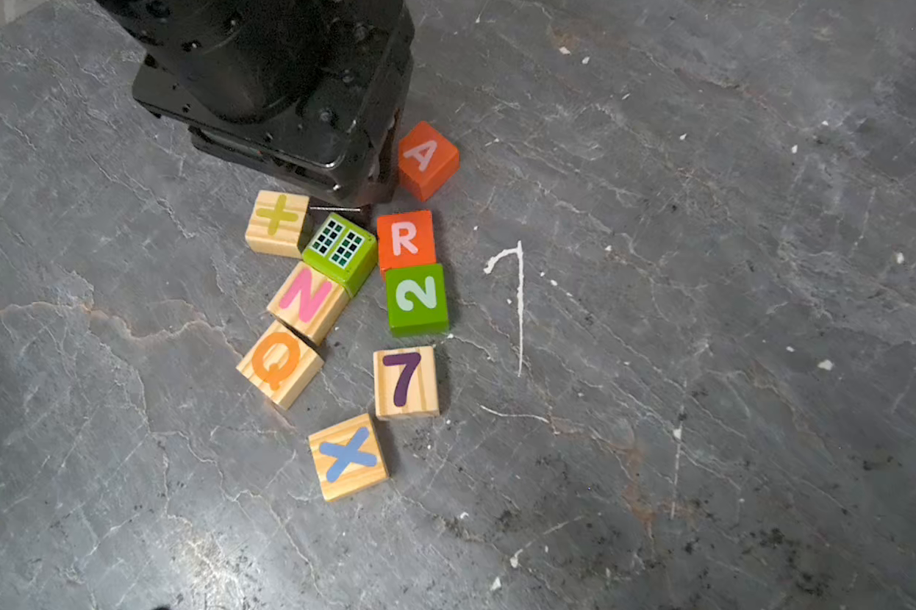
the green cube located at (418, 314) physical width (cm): 2.9
